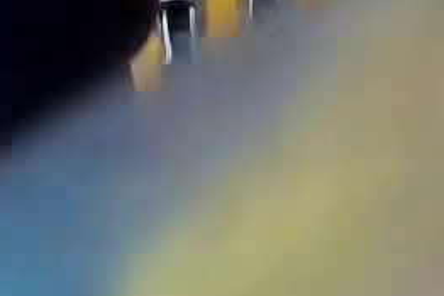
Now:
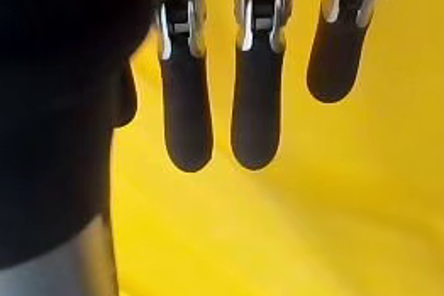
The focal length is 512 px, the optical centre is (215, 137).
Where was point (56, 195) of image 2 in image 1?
on the gripper
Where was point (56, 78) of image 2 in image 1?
on the gripper
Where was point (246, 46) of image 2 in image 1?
moved
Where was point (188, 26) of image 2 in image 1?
on the gripper
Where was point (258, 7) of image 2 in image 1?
on the gripper
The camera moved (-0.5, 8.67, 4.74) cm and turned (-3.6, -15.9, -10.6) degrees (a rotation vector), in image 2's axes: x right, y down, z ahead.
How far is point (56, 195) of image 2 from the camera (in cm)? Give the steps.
Match in image 1: it moves with the camera, so can't triangulate
Estimated depth ~ 5.6 cm
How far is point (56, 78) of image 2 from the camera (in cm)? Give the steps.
Match in image 1: it moves with the camera, so can't triangulate
Estimated depth ~ 5.2 cm
